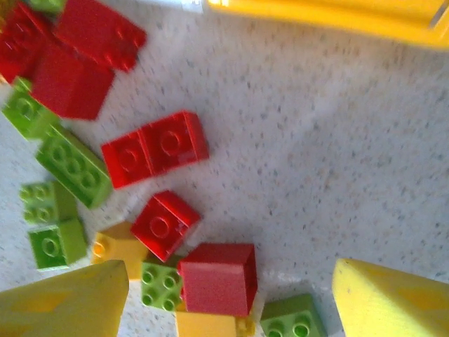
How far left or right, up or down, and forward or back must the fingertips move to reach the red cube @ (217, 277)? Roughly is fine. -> 1 centimeter left, then 5 centimeters down, then 4 centimeters forward.
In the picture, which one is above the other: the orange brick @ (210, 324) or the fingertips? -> The fingertips appear above the orange brick @ (210, 324) in the picture.
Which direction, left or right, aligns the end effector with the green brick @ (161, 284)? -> Left.
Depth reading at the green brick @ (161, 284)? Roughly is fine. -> 18 centimeters.
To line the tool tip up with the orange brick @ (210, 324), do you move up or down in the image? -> Down.
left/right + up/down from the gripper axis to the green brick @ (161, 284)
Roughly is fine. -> In the gripper's frame, pointing the fingers straight at the green brick @ (161, 284) calls for a shift of 4 centimeters left and 7 centimeters down.
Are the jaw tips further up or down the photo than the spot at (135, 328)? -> In the photo, the jaw tips appear further up.
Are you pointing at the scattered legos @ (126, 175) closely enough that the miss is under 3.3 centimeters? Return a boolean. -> False
